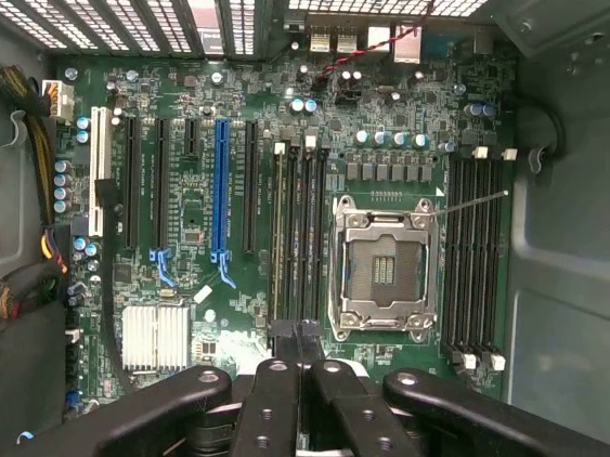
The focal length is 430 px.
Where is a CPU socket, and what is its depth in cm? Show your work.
Location: (385, 257)
Edge pixels: (381, 329), (384, 211)
Apparent size = √((384 − 381)² + (329 − 211)²) = 118 px
Physical size ≈ 8.3 cm
Distance = focal length × physical size ÷ apparent size = 430 × 8.3 ÷ 118 = 30.2 cm
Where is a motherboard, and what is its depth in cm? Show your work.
Location: (286, 191)
Edge pixels: (72, 229), (509, 219)
Apparent size = √((509 − 72)² + (229 − 219)²) = 437 px
Physical size ≈ 30.8 cm
Distance = focal length × physical size ÷ apparent size = 430 × 30.8 ÷ 437 = 30.3 cm
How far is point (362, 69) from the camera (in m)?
0.298
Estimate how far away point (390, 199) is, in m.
0.300
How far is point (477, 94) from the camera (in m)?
0.301
